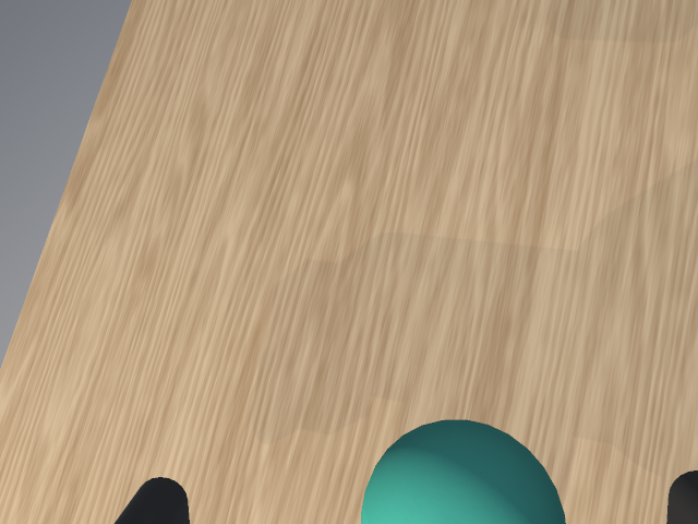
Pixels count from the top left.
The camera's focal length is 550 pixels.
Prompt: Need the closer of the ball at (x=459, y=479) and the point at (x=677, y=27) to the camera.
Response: The ball at (x=459, y=479)

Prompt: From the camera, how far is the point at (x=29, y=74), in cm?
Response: 168.2 cm

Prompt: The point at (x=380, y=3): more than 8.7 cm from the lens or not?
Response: Yes

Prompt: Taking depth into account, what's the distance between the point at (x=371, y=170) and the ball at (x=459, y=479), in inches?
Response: 3.6 in

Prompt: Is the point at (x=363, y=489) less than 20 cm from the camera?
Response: Yes

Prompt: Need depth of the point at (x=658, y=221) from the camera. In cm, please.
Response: 13.0 cm

